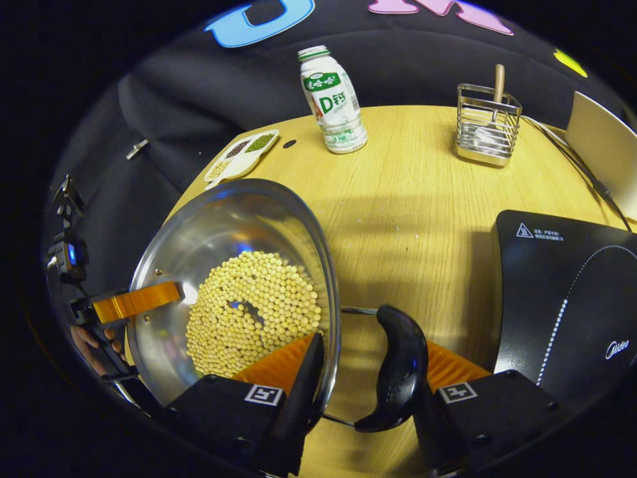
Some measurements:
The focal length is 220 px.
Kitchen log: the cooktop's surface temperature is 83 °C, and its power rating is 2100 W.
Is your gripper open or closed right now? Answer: It looks open.
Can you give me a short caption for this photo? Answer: A gripper at a metal pot of yellow beans on a wooden table, with a bottle and a black cooktop nearby.
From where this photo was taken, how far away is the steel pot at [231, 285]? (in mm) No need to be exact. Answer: 209
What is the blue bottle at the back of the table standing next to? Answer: The bottle at the back isn't blue; it's white with green on its label and cap, and it stands near a small divided tray.
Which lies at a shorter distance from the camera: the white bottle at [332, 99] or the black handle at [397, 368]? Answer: black handle
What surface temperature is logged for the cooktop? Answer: 83 °C
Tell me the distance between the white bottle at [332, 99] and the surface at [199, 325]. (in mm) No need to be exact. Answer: 344
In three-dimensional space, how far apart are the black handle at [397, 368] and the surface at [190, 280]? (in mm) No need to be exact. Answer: 243
